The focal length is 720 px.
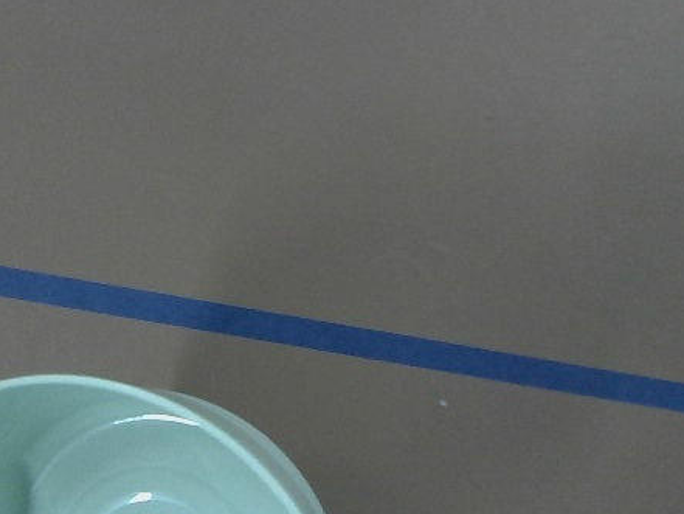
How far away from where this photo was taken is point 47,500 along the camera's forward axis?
0.201m

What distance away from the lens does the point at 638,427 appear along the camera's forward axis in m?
0.239

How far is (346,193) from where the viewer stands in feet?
0.750

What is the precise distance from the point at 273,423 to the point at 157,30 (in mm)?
129

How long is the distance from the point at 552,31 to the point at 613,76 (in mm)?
24

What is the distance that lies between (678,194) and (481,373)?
8.5cm

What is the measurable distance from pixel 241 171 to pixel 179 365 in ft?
0.211

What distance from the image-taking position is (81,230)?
221 millimetres

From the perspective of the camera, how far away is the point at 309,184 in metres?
0.227

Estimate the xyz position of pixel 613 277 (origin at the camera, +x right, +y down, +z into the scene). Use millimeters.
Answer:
(87, 6, 237)

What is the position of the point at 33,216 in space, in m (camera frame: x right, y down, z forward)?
(-0.096, -0.013, 0.219)

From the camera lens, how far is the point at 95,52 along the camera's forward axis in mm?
220

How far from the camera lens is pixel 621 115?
23.6 cm

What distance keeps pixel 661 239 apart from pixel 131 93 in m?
0.175

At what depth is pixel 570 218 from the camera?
9.27 inches

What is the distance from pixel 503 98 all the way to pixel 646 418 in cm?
11.3

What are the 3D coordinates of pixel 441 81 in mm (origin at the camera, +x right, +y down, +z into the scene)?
(31, -55, 230)

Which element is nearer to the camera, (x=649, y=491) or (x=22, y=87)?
(x=22, y=87)

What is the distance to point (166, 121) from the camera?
0.730 ft

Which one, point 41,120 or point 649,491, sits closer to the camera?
point 41,120
